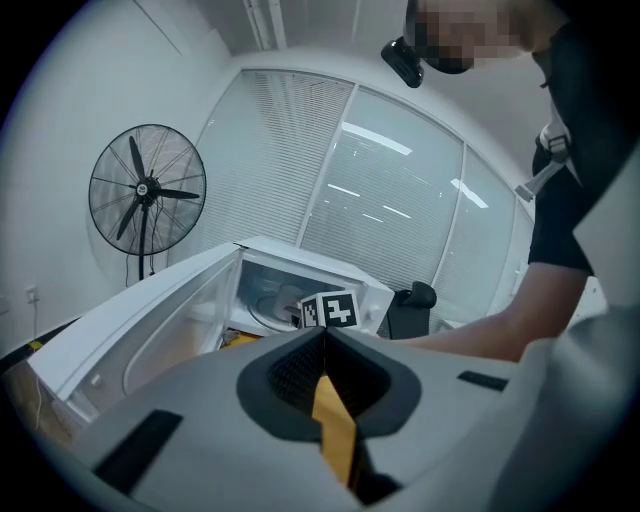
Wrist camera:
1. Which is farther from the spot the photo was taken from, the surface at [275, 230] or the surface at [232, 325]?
The surface at [275, 230].
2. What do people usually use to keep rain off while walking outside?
An umbrella or a raincoat
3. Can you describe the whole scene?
The view is a fisheye shot of a bright room with white walls and large glass panels with blinds. A white appliance stands with its door open beyond the gripper, with a black fan on the left behind it. A person in a dark short-sleeved top reaches in from the right, and their face is blurred out.
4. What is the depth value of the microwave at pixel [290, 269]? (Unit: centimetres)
36.2 cm.
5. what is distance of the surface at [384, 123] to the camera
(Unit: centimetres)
87.4 cm.
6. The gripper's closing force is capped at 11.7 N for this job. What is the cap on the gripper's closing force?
The closing force is capped at 11.7 N.
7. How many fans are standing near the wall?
There is one fan.
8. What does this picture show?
A wide-angle view past a gripper's jaws shows an open white microwave-like appliance, a cube with black-and-white markers, and a person leaning in from the right.
